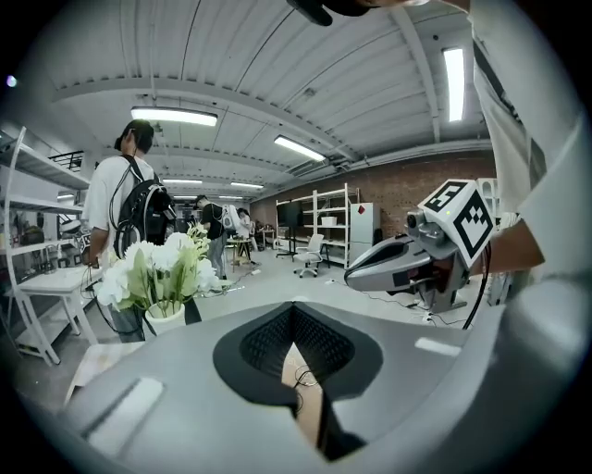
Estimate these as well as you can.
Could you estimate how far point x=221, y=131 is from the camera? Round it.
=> 216cm
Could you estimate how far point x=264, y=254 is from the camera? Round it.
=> 475cm
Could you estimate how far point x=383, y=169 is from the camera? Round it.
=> 285cm
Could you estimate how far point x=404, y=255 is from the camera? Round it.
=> 13cm
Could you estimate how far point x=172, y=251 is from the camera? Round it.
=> 15cm
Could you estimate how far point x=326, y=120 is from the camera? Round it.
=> 205cm
